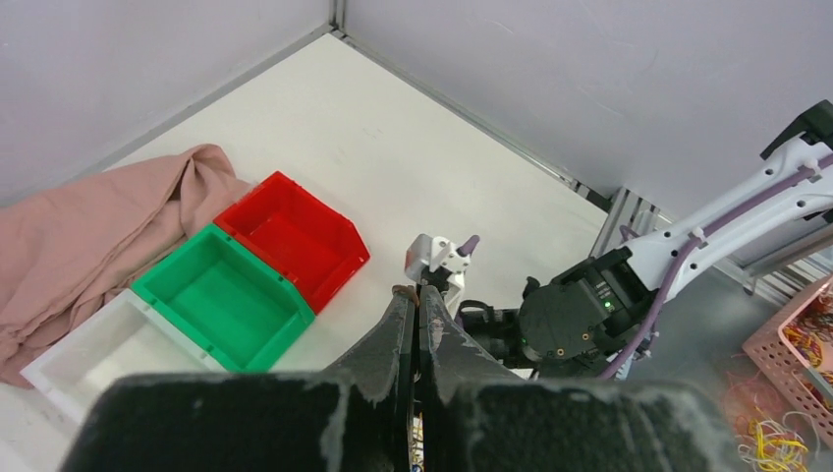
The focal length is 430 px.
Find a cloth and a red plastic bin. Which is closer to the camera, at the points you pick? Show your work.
Cloth: pixel (87, 233), depth ≈ 52.7 cm
Red plastic bin: pixel (293, 231), depth ≈ 65.6 cm
Comparison: 52.7 < 65.6
Closer: cloth
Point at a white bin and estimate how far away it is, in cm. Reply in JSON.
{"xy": [126, 343], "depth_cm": 52.7}
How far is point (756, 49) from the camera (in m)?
0.607
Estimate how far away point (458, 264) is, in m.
0.351
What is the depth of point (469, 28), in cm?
81.5
